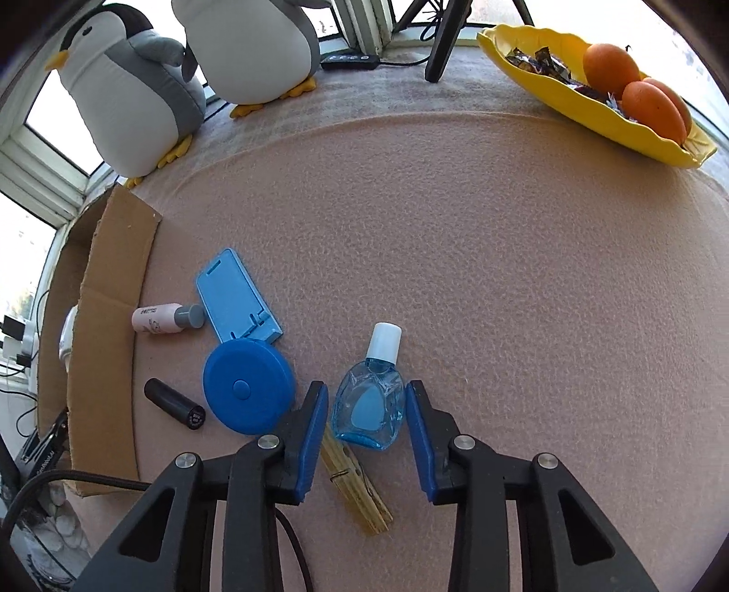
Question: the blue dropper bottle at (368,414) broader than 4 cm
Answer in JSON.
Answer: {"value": false}

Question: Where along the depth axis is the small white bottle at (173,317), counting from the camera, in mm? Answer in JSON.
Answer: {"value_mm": 151}

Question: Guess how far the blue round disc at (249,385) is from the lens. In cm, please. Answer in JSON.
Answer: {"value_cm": 12.4}

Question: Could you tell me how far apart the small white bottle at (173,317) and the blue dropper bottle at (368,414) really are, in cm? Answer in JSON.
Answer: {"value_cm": 13.7}

